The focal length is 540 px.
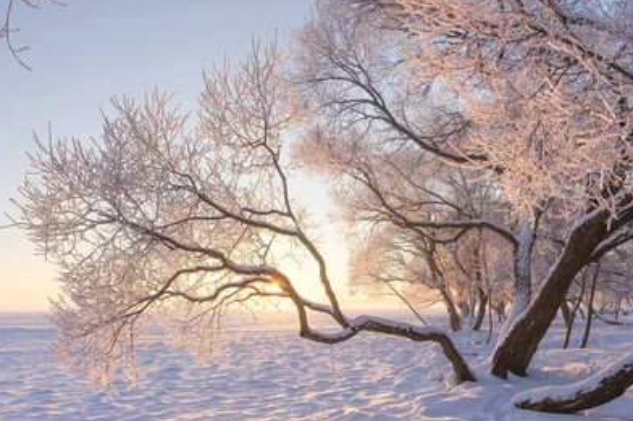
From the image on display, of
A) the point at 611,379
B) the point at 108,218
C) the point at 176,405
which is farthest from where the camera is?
the point at 176,405

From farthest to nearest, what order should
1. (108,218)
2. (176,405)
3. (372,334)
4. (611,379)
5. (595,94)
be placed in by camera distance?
(372,334), (176,405), (108,218), (611,379), (595,94)

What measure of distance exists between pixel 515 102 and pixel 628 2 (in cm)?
134

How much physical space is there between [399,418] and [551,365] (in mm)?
4668

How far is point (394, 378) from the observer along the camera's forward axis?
10931 millimetres

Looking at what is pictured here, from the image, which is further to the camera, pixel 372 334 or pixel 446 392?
pixel 372 334

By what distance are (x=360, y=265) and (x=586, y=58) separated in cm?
2084

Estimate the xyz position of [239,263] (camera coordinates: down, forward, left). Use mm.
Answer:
(857, 8702, 1205)

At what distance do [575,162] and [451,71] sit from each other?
110 cm

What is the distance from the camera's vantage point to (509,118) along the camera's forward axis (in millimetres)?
4059

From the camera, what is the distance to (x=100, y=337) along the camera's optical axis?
784cm

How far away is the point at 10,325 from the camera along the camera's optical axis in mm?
41752

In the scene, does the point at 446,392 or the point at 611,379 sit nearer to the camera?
the point at 611,379

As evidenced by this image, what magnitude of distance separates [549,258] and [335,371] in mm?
8612

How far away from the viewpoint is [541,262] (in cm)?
1756

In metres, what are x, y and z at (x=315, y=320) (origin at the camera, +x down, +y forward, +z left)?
(10.90, 53.18, -0.01)

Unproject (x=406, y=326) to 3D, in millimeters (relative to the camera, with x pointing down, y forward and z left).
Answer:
(1785, 8110, -1382)

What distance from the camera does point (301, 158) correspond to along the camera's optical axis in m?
10.9

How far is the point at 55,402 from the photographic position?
966 centimetres

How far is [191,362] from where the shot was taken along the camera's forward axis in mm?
14890

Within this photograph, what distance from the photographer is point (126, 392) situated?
10.4m

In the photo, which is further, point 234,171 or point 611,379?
point 234,171

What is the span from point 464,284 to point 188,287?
51.6 ft
